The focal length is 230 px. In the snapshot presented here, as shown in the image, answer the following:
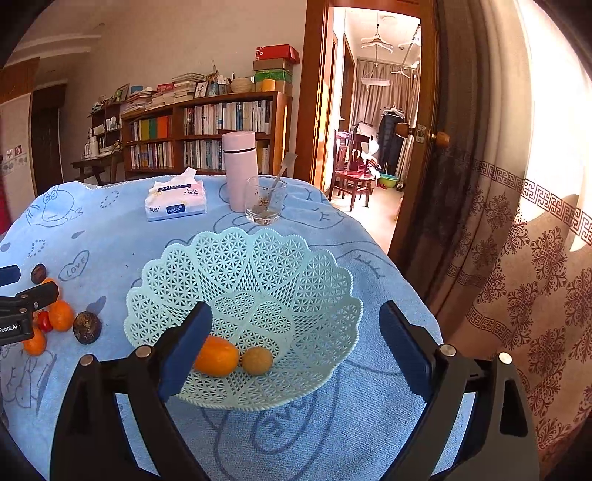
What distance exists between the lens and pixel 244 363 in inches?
6.61

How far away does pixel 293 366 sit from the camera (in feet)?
0.577

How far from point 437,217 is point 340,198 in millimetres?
2257

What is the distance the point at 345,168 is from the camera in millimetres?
2959

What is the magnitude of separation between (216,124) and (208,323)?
1550mm

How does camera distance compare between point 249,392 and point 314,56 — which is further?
point 314,56

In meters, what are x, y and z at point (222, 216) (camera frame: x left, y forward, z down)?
(0.138, 0.426, -0.050)

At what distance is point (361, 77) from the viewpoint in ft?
12.467

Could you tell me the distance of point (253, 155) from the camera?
405mm

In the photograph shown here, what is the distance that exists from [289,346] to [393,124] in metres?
4.763

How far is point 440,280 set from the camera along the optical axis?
3.015 ft

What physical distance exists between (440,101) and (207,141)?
1435mm

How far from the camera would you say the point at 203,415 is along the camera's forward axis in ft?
0.440

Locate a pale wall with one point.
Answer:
(166, 47)

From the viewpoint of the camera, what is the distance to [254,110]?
47.69 inches

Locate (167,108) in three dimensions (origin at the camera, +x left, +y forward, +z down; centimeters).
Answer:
(94.5, 129.4, -100.2)

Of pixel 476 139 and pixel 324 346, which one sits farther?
pixel 476 139

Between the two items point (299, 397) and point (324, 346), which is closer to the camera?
point (299, 397)
